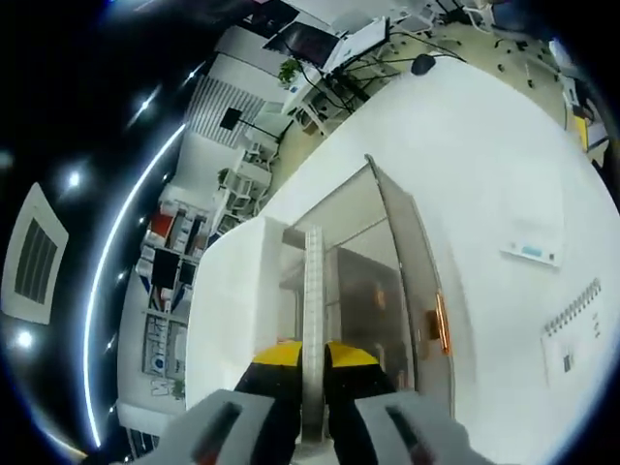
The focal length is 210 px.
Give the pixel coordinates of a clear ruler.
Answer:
(312,320)

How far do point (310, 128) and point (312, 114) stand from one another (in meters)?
0.931

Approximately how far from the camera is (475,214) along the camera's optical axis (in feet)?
0.712

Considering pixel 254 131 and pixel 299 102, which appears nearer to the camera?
pixel 299 102

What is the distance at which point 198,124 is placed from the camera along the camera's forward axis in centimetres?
367.5

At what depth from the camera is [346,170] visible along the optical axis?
1.653 ft

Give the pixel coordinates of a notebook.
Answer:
(577, 331)

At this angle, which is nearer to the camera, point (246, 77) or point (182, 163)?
point (246, 77)

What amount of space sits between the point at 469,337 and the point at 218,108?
16.930 ft

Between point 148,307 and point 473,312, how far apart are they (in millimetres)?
5166

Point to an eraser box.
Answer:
(532, 250)

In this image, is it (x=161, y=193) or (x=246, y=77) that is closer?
(x=246, y=77)

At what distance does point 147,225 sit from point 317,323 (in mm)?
5604

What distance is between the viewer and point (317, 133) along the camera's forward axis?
8.843ft

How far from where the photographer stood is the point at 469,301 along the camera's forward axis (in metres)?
0.196

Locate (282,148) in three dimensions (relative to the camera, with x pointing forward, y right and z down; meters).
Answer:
(3.937, -0.674, -2.033)

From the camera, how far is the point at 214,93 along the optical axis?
3.151m

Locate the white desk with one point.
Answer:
(484, 145)

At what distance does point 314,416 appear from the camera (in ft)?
0.211

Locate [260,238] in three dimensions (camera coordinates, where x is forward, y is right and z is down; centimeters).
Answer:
(17.3, -4.7, -0.6)

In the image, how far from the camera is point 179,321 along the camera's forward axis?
357.5 centimetres
